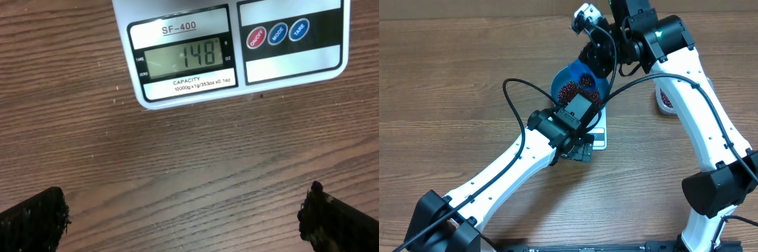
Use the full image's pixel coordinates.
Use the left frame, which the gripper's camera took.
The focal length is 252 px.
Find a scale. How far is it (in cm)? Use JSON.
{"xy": [233, 51], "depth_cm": 17.2}
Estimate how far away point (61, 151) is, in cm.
20.8
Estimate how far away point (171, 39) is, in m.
0.169
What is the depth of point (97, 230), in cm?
22.4
